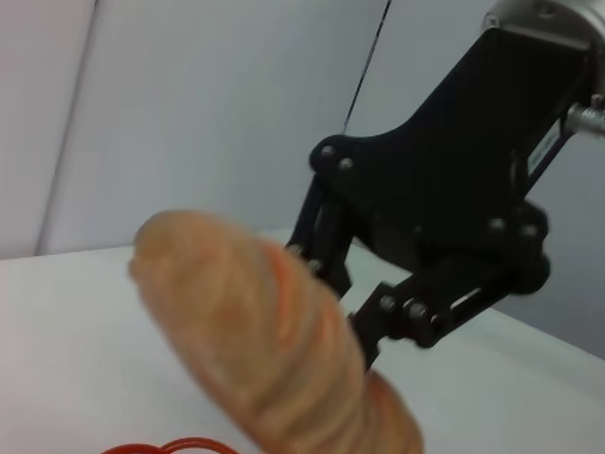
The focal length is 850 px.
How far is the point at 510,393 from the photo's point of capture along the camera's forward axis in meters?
0.60

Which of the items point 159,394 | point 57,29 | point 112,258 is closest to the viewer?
point 159,394

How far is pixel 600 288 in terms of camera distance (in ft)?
2.80

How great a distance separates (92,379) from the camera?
0.43 metres

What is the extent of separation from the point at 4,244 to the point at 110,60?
13.7 centimetres

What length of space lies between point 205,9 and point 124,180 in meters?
0.14

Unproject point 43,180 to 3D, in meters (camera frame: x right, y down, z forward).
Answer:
(-0.167, -0.030, 0.555)

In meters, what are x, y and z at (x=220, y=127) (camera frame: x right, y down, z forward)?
(-0.066, -0.081, 0.689)

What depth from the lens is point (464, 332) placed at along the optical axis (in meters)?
0.71

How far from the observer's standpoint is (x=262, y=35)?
2.256 feet

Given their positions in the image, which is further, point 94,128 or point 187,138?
point 187,138

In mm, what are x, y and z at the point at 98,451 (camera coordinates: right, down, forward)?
(-90, 99, 375)

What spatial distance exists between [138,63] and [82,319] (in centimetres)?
18.7

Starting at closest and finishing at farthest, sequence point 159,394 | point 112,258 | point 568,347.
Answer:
point 159,394, point 112,258, point 568,347

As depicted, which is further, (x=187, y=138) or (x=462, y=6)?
(x=462, y=6)

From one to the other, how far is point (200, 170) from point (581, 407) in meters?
0.35

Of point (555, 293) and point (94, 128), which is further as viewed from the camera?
point (555, 293)

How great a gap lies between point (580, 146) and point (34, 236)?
52.4cm

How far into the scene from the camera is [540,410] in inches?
23.31

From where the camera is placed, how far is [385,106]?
0.85 m

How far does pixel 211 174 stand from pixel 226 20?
0.13m

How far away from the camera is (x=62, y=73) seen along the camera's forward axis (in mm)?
532

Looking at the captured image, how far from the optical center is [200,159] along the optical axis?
68.3 cm
